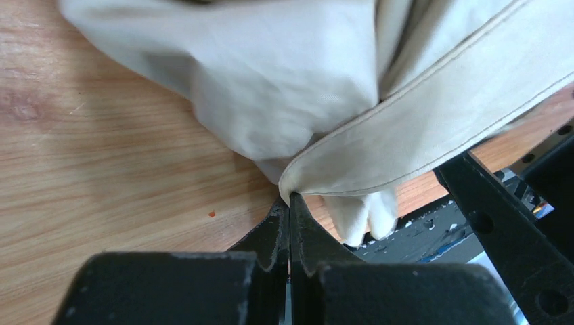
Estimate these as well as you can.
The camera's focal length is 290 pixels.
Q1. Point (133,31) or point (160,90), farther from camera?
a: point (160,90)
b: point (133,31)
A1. a

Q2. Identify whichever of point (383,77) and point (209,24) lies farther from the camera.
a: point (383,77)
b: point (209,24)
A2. a

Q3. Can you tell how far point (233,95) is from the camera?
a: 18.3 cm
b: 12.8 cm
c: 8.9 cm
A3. c

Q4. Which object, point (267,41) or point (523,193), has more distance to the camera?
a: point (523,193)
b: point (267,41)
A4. a

